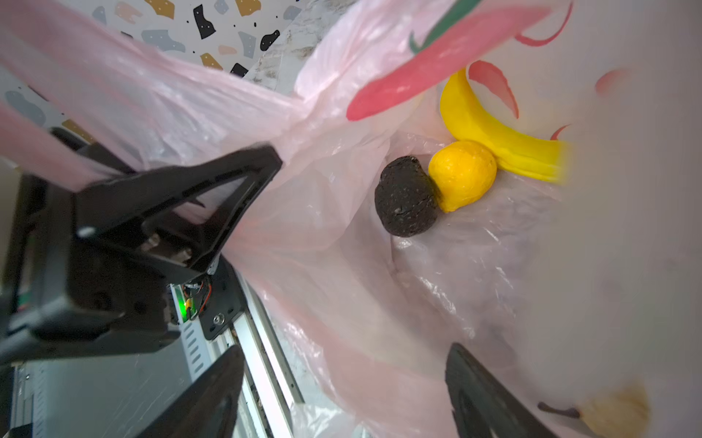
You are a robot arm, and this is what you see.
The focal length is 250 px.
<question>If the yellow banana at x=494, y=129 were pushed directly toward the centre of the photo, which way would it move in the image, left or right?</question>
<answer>left</answer>
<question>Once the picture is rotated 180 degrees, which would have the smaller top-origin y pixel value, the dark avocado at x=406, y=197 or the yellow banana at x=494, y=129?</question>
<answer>the dark avocado</answer>
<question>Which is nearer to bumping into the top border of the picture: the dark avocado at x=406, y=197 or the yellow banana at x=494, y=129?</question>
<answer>the yellow banana</answer>
